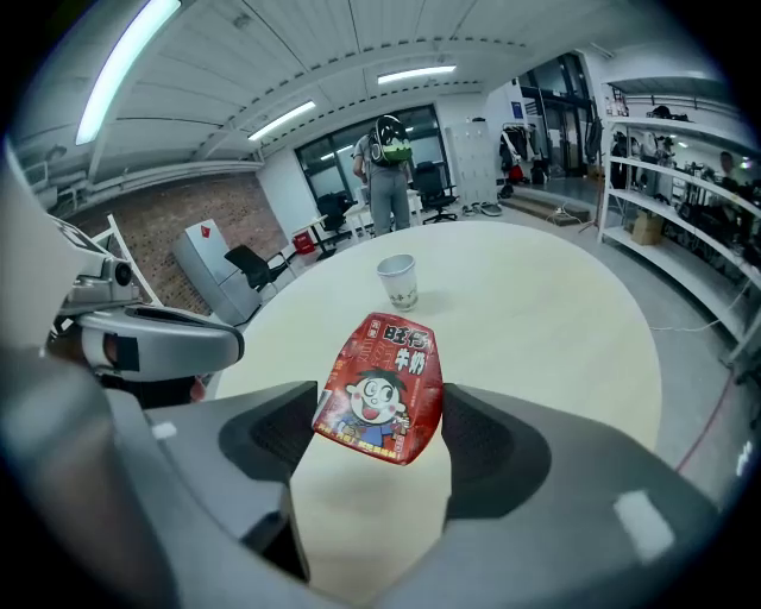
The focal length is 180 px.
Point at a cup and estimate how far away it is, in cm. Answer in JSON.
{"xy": [406, 277], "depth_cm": 29.3}
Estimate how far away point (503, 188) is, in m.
3.63
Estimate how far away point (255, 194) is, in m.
3.70
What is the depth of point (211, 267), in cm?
185.8
